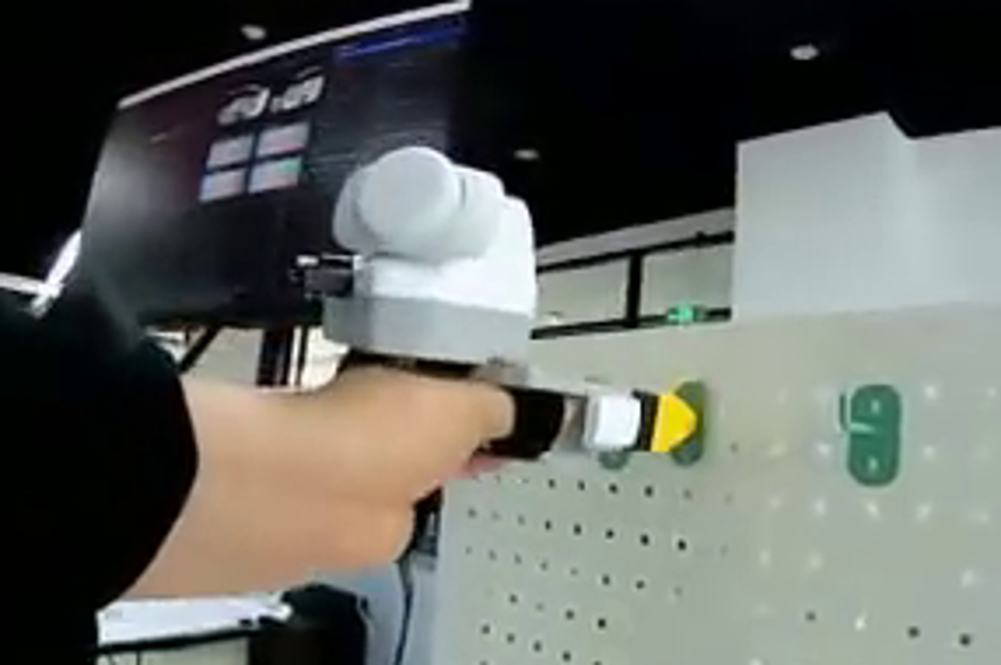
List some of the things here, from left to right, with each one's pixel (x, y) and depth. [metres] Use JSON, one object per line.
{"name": "large black monitor", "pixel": [211, 190], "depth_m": 0.768}
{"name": "green number", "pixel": [869, 414], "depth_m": 0.311}

